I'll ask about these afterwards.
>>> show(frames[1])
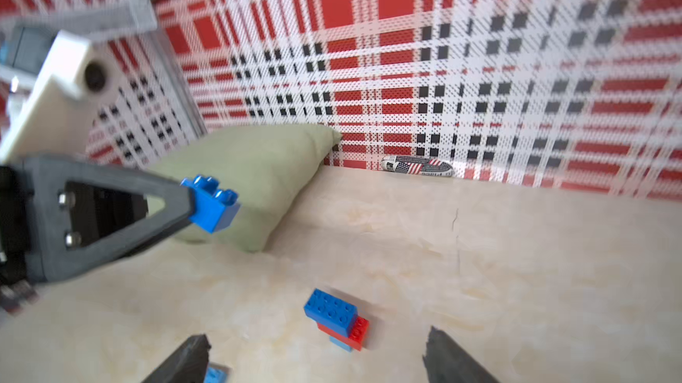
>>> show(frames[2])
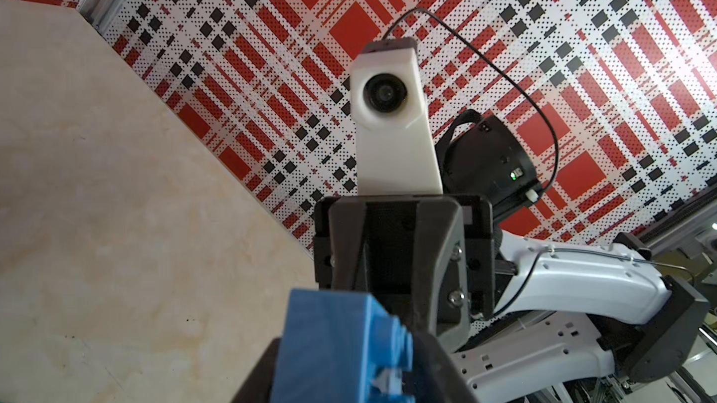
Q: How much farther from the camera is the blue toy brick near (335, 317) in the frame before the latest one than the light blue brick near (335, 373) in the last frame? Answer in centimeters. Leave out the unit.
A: 26.4
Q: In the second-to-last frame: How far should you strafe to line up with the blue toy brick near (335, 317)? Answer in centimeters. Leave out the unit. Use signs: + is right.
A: 2.7
